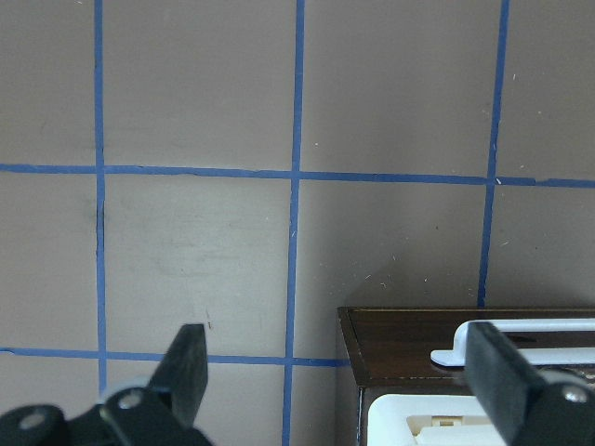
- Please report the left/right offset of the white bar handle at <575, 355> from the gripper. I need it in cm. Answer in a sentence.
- Compared with the fingertips, the white bar handle at <575, 355> sits off to the side by 21.7 centimetres right.
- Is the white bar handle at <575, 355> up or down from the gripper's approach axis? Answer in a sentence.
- For pointing at the white bar handle at <575, 355>, the required vertical shift in the gripper's frame is down.
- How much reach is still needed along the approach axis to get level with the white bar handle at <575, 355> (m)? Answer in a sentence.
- Counting only the direction the gripper points, the white bar handle at <575, 355> is ahead of the jaw tips by 0.199 metres.
